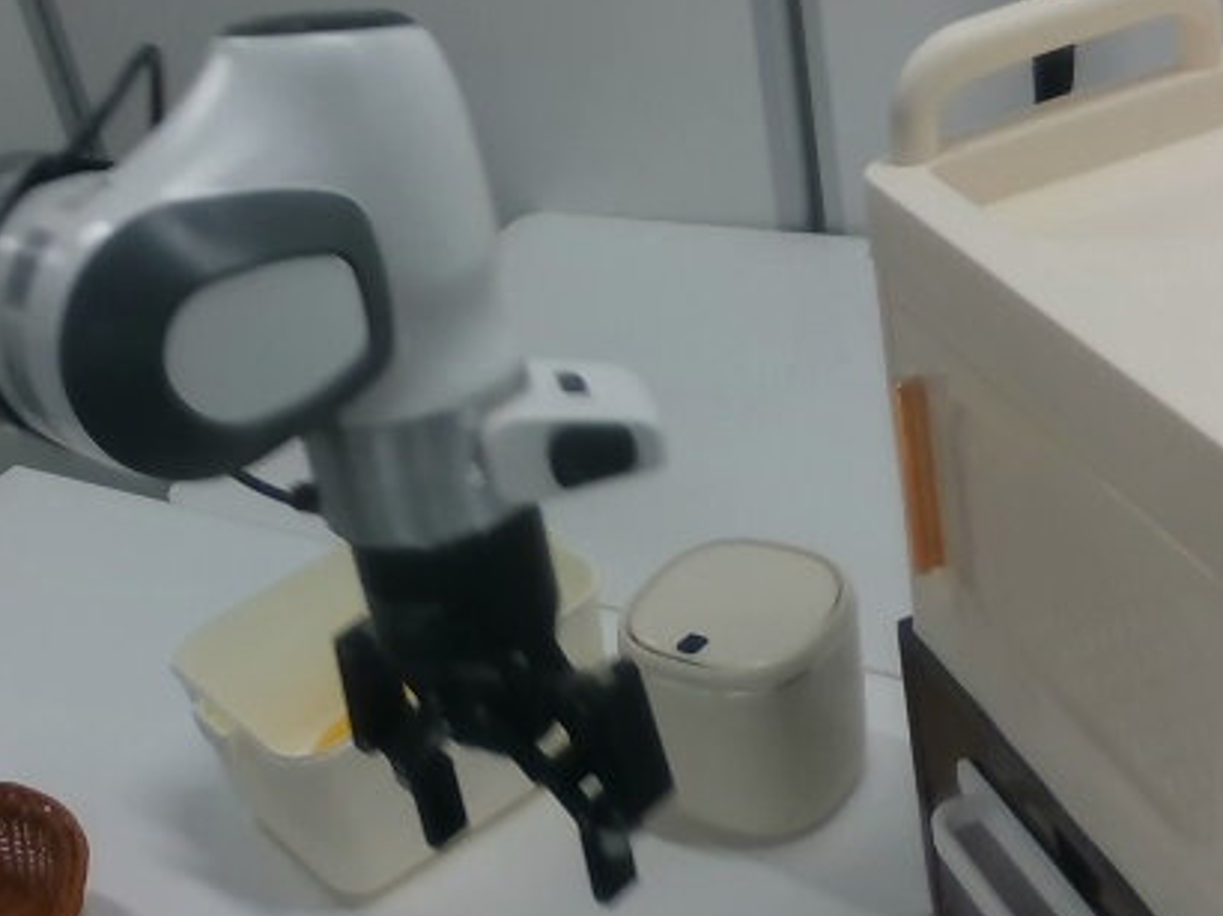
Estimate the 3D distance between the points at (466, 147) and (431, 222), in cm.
3.1
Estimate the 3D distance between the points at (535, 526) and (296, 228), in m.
0.16
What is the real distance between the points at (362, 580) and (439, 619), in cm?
3.5
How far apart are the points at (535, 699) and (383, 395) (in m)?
0.14
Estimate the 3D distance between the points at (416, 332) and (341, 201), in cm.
5.4
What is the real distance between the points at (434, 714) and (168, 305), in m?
0.23
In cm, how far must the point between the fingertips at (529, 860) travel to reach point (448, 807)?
4.5
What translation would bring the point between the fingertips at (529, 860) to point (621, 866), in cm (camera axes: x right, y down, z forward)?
3.4, -0.6, -4.6
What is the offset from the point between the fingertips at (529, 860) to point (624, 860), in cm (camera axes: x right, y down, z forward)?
3.6, -0.8, -4.5
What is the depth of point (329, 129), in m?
0.57
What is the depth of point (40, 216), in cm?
58.1
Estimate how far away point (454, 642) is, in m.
0.66
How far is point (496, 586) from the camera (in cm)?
65.8
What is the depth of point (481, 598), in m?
0.66
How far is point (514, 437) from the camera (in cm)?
63.1
